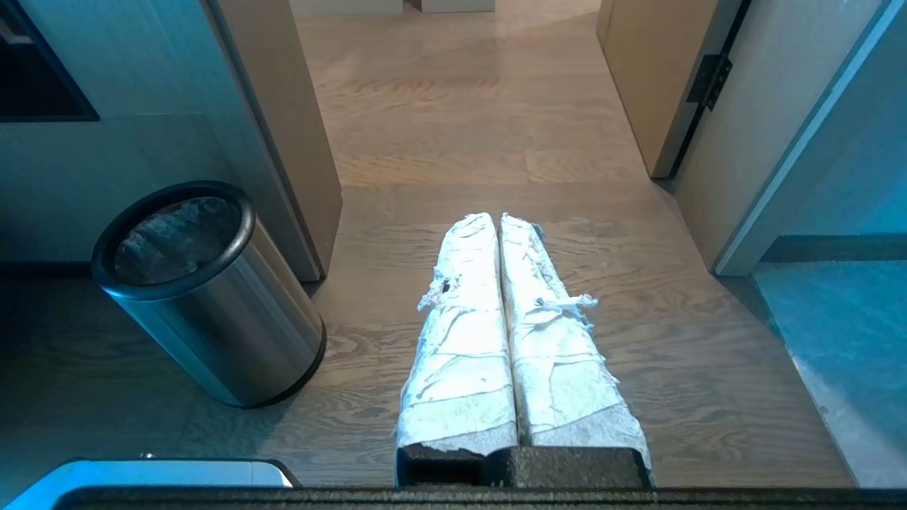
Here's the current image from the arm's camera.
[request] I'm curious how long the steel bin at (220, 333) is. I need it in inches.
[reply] I'd guess 15.3 inches.
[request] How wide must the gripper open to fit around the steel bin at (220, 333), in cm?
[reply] Somewhere near 21.5 centimetres.
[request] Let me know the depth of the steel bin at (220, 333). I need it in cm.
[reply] Depth: 63.0 centimetres.
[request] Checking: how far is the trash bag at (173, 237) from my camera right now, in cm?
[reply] It's 69.0 centimetres away.
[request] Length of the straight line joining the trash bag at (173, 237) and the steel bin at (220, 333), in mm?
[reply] roughly 180 millimetres
